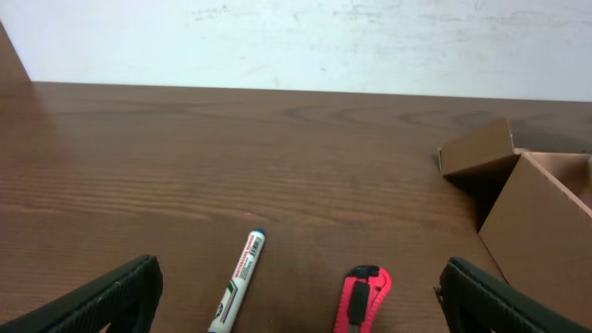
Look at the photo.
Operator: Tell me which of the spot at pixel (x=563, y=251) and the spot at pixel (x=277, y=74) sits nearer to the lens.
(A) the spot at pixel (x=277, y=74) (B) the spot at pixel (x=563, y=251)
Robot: (B)
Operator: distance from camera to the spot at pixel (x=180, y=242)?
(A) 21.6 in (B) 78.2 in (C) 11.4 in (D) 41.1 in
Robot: (C)
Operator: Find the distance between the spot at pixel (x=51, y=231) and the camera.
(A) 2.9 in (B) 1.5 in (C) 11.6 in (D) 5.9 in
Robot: (C)
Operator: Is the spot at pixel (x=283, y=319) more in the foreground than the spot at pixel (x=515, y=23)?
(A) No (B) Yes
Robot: (B)
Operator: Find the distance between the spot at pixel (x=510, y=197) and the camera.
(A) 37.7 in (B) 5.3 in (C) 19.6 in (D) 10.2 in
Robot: (D)
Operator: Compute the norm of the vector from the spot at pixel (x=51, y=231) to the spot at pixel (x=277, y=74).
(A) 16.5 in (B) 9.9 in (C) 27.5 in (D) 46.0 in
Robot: (A)
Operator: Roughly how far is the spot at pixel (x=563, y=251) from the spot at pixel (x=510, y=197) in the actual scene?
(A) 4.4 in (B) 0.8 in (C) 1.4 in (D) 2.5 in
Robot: (D)
